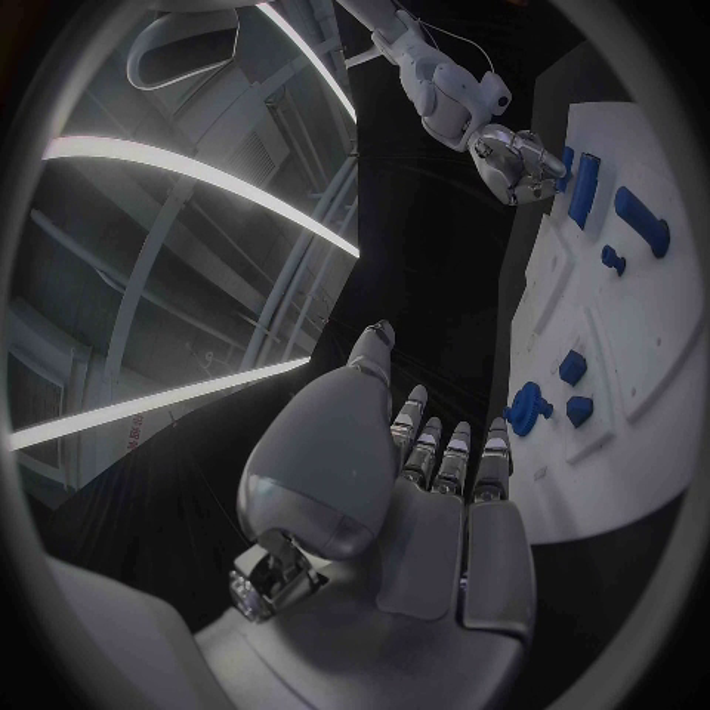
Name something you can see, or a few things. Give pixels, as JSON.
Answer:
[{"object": "board", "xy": [620, 369]}]

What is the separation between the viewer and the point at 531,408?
0.175 m

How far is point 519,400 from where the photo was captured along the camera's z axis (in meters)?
0.198

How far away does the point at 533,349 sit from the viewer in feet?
0.734

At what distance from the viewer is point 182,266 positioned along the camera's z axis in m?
1.579

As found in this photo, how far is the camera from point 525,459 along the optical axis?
0.169 metres

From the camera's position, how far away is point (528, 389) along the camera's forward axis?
0.616ft
